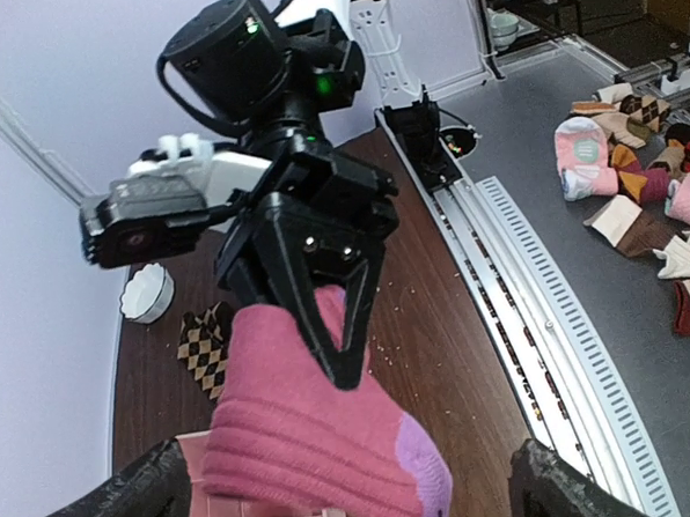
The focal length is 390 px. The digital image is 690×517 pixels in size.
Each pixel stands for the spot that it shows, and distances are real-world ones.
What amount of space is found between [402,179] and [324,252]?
1.810 ft

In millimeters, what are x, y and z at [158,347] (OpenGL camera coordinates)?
(-370, -175, -698)

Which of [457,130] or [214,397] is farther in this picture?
[457,130]

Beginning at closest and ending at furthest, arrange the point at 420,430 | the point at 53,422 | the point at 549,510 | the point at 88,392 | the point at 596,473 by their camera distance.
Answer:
the point at 549,510, the point at 420,430, the point at 596,473, the point at 53,422, the point at 88,392

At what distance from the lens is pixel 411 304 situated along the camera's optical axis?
55.3 centimetres

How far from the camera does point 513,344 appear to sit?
18.14 inches

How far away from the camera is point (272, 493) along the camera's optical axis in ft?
0.320

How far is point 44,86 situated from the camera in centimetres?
61.0

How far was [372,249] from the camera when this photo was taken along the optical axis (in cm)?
19.3

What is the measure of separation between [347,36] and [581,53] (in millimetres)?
766

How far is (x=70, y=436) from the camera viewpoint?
545 mm

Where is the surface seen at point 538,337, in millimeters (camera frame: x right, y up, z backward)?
(248, -100, -450)

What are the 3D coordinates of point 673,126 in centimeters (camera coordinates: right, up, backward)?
(59.2, 24.2, -50.5)

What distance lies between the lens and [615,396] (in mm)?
368

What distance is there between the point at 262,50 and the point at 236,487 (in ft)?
0.668

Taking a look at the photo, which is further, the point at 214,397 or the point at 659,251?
the point at 214,397

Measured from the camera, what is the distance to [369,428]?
0.136 meters

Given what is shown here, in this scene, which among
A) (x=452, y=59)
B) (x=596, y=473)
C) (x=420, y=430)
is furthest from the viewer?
(x=452, y=59)

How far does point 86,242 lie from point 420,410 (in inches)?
17.03

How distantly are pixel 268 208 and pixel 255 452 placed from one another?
10.3cm

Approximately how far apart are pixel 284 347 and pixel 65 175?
947 millimetres

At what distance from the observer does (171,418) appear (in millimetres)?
591

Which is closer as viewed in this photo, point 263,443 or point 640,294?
point 263,443
